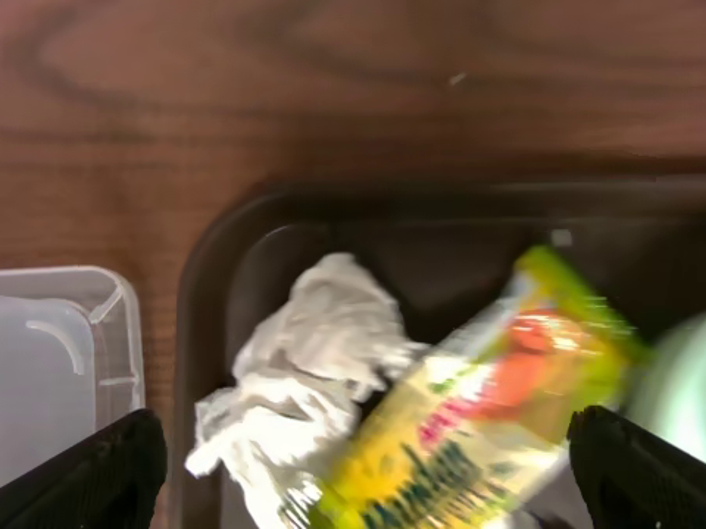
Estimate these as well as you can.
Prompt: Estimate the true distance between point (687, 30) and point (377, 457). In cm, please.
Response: ~22 centimeters

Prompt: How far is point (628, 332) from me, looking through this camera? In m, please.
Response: ~0.17 meters

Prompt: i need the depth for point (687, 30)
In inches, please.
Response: ~8 inches

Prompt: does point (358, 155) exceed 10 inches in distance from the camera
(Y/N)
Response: N

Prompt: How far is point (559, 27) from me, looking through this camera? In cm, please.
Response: ~20 centimeters

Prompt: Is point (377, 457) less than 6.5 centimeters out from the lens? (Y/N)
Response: N

